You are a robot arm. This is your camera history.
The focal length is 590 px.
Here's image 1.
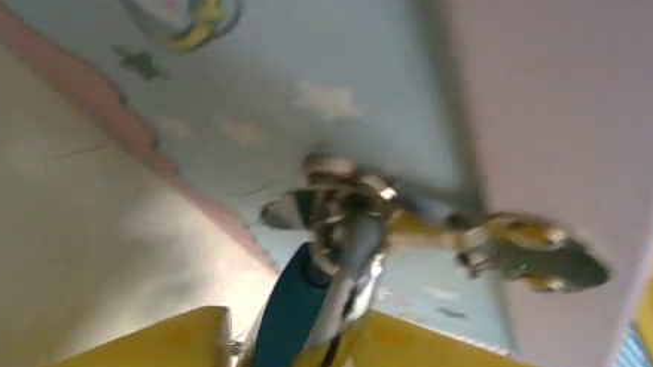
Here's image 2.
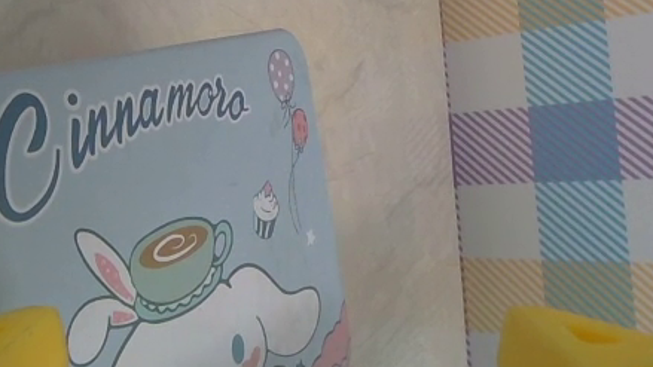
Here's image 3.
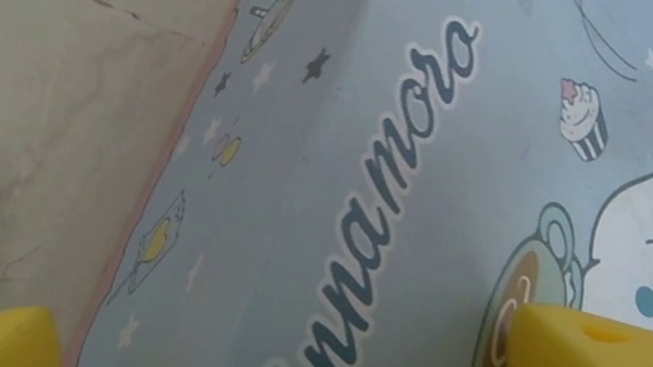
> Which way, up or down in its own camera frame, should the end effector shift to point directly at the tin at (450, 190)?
up
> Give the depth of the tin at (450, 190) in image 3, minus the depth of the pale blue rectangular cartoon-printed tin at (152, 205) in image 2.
-4.4 cm
